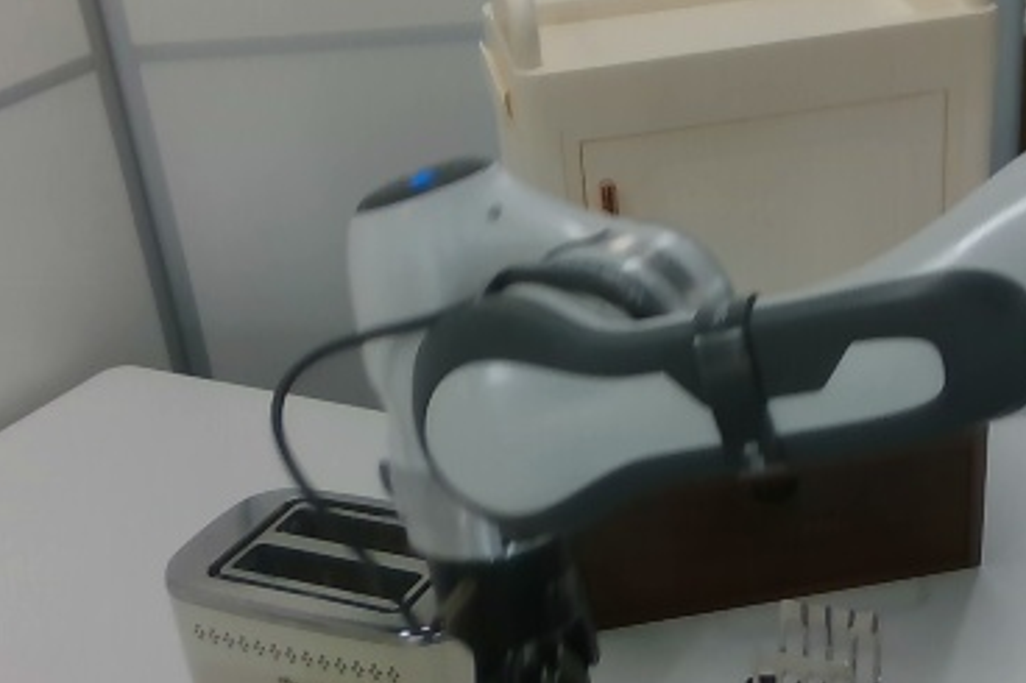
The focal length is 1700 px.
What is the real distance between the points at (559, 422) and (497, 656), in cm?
22.0
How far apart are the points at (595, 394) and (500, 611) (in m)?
0.21
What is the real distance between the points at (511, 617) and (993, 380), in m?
0.31
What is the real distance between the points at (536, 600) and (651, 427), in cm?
20.8
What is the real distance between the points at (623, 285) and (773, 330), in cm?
10.5
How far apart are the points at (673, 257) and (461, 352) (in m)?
0.12
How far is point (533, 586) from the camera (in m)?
0.84
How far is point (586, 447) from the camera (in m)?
0.66
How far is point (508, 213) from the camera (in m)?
0.75
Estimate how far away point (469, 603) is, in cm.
83.8
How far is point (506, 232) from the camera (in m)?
0.75
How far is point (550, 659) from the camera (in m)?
0.90
